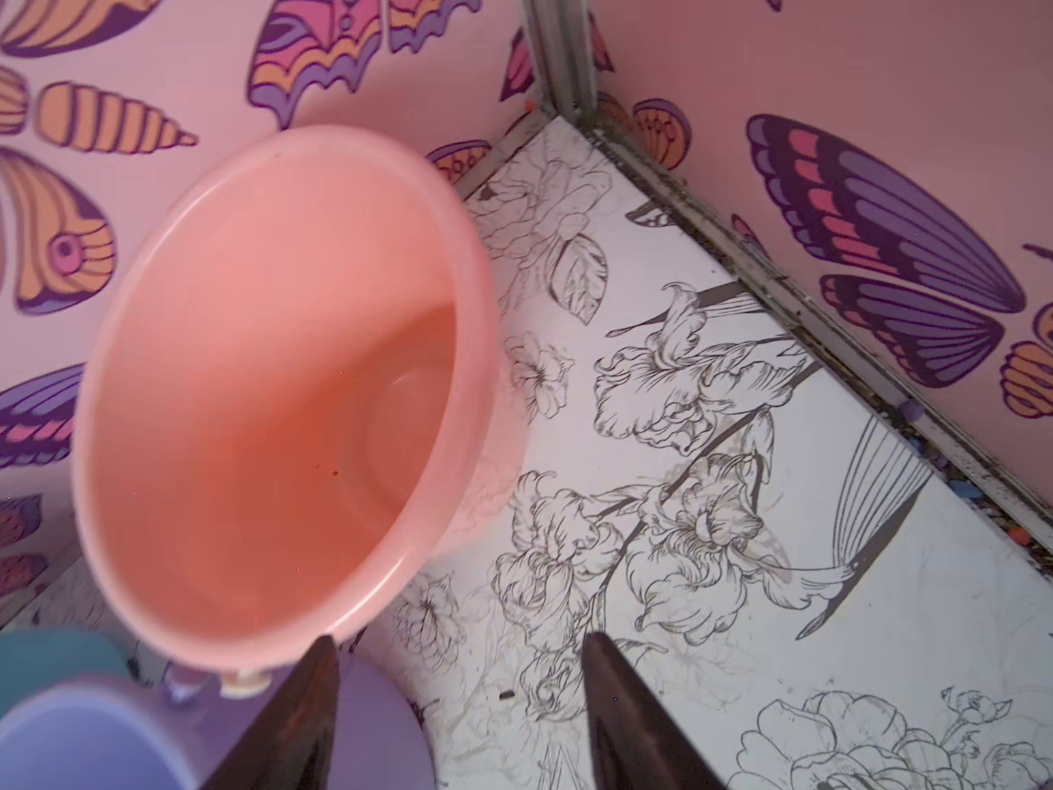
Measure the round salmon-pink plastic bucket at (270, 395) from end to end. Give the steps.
Real span ≈ 20.5 cm
Opposite edges: (116, 612), (454, 193)
Span in pixels = sqrt((454 - 116)^2 + (612 - 193)^2) = 538 px
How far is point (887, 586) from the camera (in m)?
0.240
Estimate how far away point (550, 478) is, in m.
0.316
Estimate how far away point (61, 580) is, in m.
0.488
